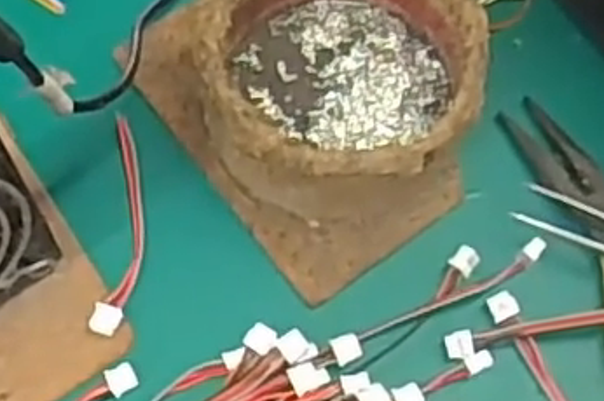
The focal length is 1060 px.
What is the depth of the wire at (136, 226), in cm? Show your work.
Endpoints: (128, 119), (100, 334)
Physical span ≈ 6.7 cm
Span in the image = √((128 − 100)² + (334 − 119)²) = 217 px
Distance from the camera = focal length × physical span / span in the image = 1060 × 6.7 / 217 = 32.7 cm
